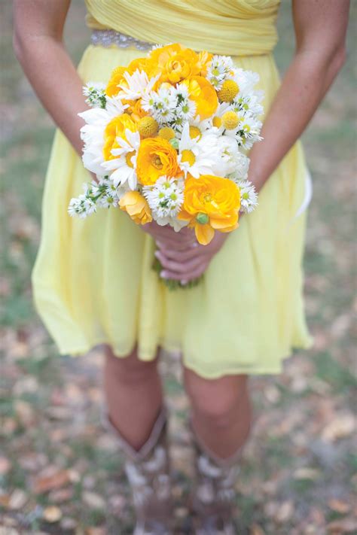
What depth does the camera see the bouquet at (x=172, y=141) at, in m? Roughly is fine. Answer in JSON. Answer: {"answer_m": 1.09}
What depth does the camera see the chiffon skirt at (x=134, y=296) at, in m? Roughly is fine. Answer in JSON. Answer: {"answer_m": 1.41}
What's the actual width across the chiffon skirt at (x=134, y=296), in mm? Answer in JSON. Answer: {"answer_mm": 513}
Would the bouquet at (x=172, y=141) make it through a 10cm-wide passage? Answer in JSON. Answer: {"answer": false}
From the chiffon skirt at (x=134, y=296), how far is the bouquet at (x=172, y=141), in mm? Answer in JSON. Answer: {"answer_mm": 384}
